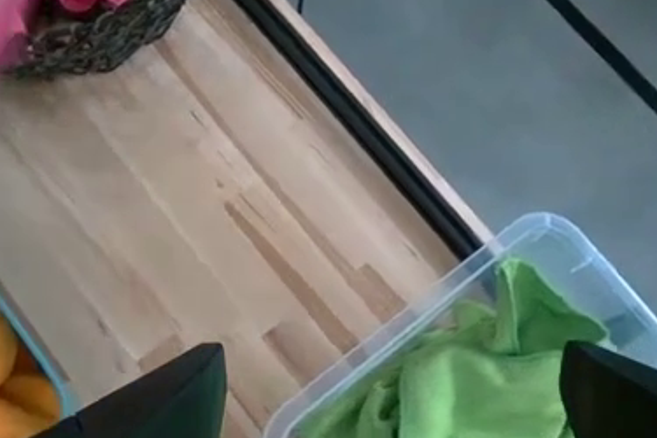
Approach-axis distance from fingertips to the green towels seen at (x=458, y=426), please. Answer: 0.23 meters
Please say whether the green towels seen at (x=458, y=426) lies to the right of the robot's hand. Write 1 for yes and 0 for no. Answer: 1
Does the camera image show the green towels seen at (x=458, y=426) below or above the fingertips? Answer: Below
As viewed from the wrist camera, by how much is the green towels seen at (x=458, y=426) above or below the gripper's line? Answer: Down: 0.18 meters
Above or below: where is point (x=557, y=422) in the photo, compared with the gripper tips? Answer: Below
